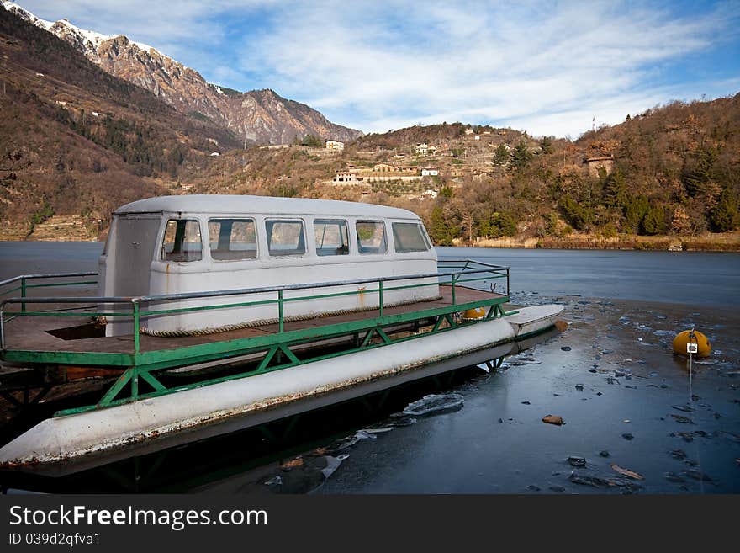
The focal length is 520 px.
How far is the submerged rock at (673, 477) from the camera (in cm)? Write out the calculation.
Endpoints: (664, 477), (685, 478)
Physical size ≈ 28.0 cm
Size in the image = √((685 − 664)² + (478 − 477)²) = 21 px
Distance = focal length × physical size / size in the image = 520 × 28.0 / 21 = 693.3 cm
